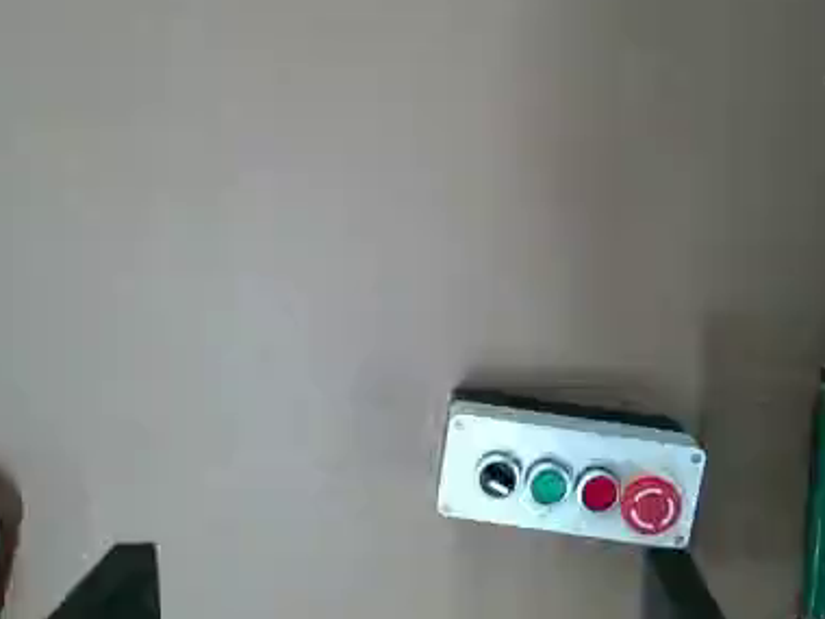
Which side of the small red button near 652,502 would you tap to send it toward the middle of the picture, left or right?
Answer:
right
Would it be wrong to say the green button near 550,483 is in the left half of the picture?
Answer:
yes
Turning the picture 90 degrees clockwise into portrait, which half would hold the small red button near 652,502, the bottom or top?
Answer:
bottom
